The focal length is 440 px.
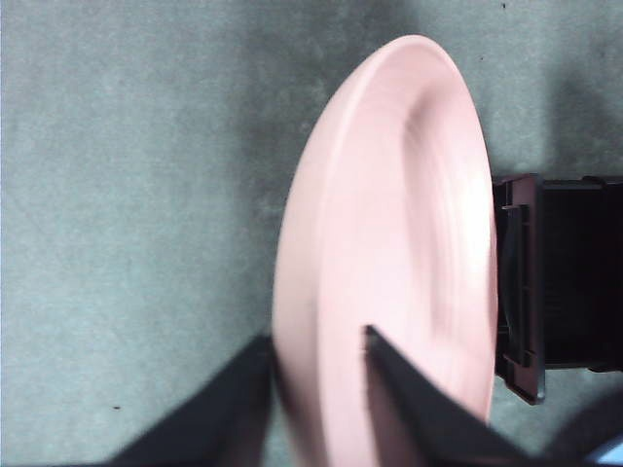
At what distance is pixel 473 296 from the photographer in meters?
0.239

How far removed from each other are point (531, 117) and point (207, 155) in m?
0.202

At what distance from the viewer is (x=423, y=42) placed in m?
0.162

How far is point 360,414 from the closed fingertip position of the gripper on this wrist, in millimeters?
30

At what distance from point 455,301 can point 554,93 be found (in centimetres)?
15.2

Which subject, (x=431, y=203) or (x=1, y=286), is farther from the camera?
(x=1, y=286)

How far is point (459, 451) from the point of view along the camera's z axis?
69 mm

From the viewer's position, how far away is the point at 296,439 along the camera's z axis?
4.03 inches

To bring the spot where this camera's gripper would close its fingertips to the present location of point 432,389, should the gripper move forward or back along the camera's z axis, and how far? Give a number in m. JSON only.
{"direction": "back", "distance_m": 0.036}

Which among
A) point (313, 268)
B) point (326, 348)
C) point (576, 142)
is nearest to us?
point (313, 268)

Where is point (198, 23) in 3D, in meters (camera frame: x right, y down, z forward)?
(-0.072, -0.126, 0.266)

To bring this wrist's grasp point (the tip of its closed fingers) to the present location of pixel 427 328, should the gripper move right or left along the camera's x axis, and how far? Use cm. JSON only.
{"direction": "right", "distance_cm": 5.5}

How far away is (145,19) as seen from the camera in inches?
10.42

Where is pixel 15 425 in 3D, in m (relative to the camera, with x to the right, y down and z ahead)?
(-0.179, 0.113, 0.260)

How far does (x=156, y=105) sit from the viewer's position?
0.869ft

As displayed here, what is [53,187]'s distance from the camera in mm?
261

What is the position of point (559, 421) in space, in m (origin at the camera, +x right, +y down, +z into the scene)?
(0.152, 0.119, 0.280)

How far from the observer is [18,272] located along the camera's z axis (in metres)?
0.260

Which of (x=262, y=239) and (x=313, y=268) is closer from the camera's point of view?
(x=313, y=268)

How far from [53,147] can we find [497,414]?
1.034ft

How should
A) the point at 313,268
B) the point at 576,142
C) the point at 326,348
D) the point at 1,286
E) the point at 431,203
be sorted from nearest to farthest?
the point at 313,268
the point at 326,348
the point at 431,203
the point at 1,286
the point at 576,142

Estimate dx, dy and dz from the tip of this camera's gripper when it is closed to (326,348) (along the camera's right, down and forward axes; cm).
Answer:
(0.1, 0.3, 0.2)

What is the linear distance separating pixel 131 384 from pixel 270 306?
0.093m

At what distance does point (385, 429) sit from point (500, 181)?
186mm

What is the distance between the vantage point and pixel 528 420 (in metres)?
0.279
